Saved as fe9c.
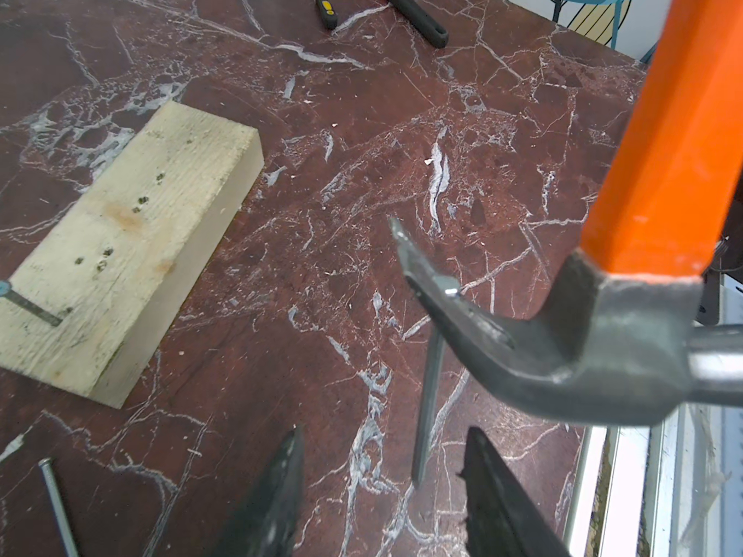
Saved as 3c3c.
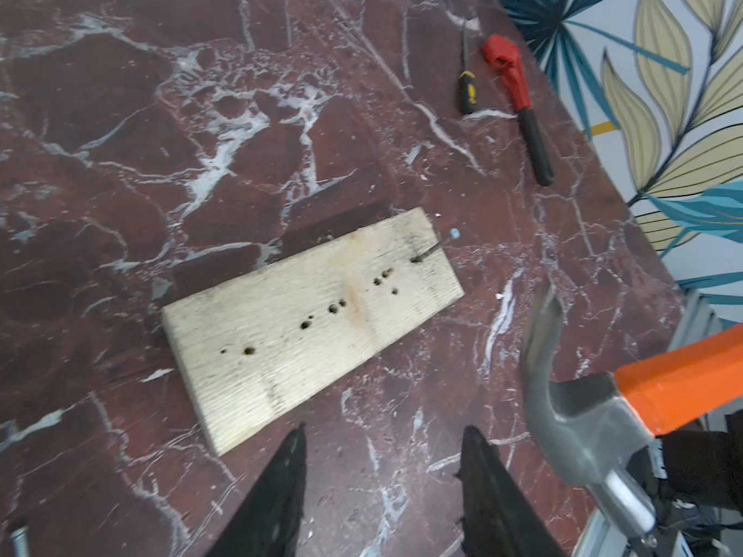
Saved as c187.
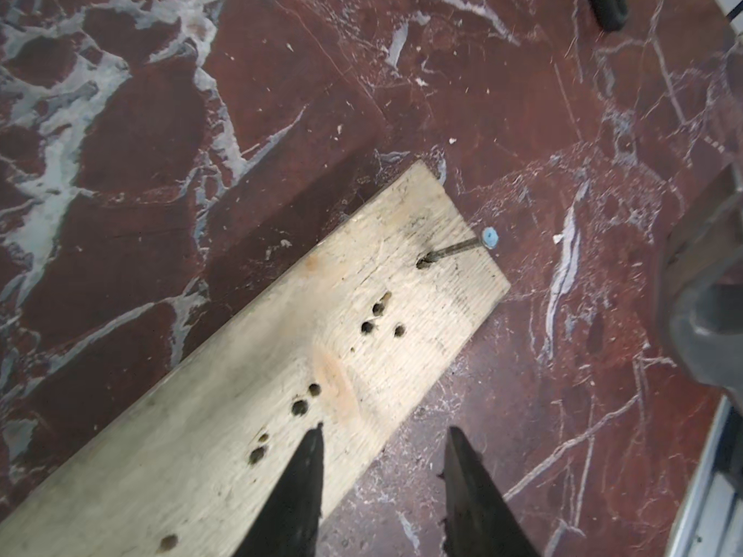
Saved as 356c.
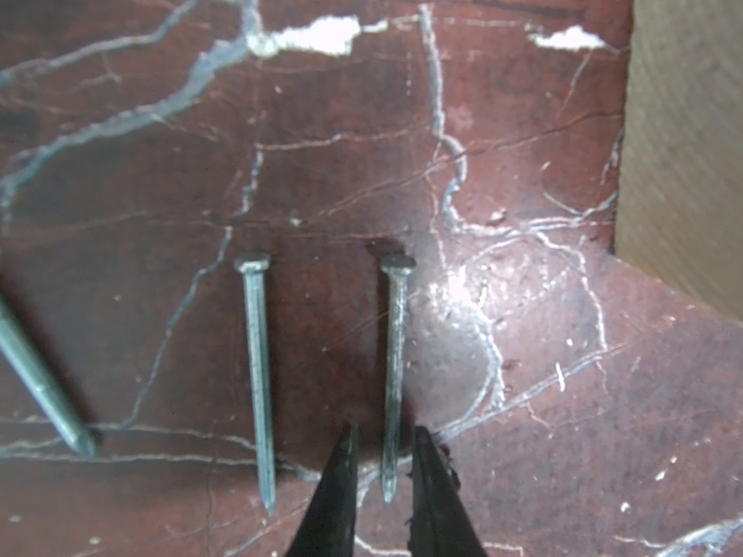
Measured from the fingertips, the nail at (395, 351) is 25 millimeters away.
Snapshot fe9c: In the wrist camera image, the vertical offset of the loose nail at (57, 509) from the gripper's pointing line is 124 millimeters down.
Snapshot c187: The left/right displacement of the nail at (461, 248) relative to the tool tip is 39 millimeters to the right.
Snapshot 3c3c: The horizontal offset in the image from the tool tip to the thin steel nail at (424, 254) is 34 millimeters to the right.
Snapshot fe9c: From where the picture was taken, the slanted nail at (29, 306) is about 186 millimeters away.
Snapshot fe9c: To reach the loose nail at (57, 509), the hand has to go left.
